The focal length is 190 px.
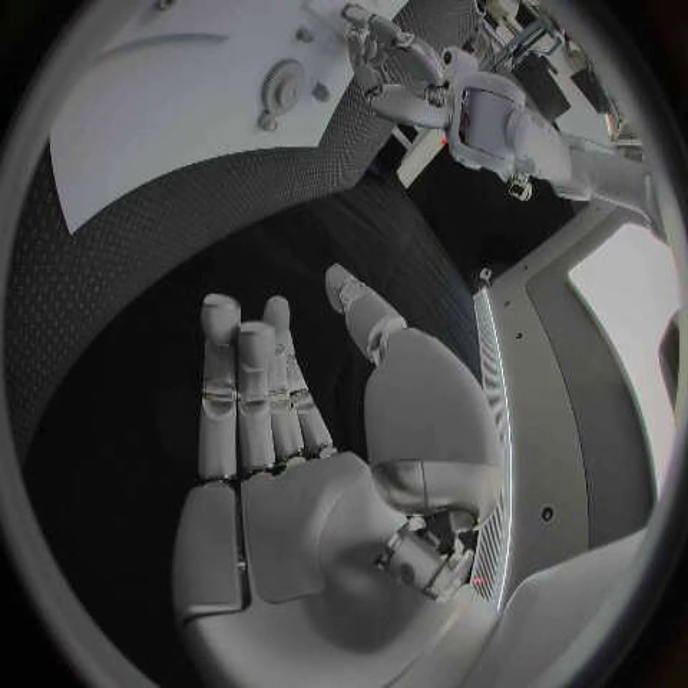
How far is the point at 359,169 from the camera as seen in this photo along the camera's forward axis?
23.13 inches

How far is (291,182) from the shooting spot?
0.345 meters

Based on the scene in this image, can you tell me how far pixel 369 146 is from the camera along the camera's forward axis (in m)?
0.491

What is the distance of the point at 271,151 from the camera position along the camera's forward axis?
0.748ft

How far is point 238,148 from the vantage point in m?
0.176

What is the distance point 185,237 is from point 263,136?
0.500 feet

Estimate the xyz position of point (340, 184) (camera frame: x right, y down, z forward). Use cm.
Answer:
(0.6, -43.0, 56.8)

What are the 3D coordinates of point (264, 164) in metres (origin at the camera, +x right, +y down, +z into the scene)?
(-0.116, -0.224, 0.239)

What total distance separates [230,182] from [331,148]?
0.867ft

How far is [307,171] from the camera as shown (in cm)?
35.8

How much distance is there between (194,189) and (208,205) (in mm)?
40

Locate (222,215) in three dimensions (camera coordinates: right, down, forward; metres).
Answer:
(-0.181, -0.160, 0.245)

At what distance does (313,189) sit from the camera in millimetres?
448

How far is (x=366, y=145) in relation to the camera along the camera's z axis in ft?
1.542

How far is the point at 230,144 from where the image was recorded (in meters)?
0.160
